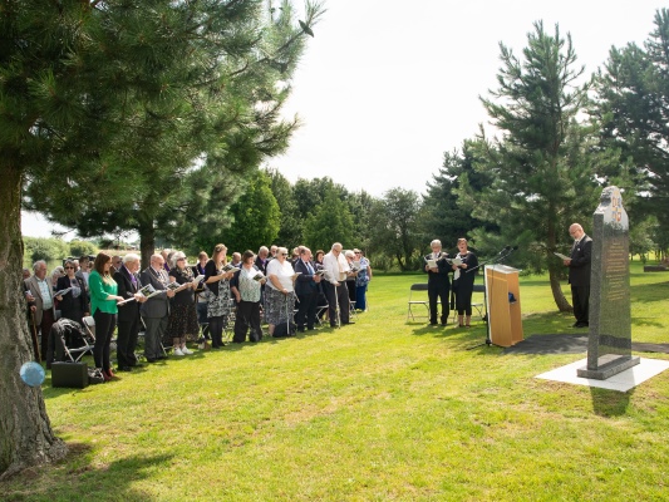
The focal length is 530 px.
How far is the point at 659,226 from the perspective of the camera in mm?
20298

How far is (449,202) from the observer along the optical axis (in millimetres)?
35304

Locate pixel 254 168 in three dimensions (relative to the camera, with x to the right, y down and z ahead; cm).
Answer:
(-76, -78, 500)

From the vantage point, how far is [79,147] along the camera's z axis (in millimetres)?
3856

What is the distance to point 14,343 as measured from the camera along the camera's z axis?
14.7ft

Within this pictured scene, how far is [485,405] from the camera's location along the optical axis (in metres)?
5.56

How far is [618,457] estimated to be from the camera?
4232 mm

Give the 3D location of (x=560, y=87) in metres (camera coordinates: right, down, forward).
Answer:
(5.32, -3.86, 12.46)

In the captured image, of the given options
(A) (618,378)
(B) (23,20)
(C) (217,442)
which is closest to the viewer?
(B) (23,20)

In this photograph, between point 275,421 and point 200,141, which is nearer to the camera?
point 200,141

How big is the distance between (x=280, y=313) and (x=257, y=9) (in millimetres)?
8024

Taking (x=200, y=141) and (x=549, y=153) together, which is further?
(x=549, y=153)

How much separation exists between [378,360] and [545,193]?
246 inches

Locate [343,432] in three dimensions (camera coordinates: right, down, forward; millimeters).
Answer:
(84, 1731, 5055)

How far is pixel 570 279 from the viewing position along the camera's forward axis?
34.4 feet

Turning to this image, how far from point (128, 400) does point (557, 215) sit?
32.3 feet

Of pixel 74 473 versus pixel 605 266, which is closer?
pixel 74 473

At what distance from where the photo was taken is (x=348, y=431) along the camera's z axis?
5.08m

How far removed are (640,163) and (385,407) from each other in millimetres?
18974

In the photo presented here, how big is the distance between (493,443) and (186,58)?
401cm

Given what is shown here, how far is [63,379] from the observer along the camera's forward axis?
23.9 feet

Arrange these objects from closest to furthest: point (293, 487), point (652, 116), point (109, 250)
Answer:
point (293, 487)
point (109, 250)
point (652, 116)

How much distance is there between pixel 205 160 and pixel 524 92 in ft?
33.5
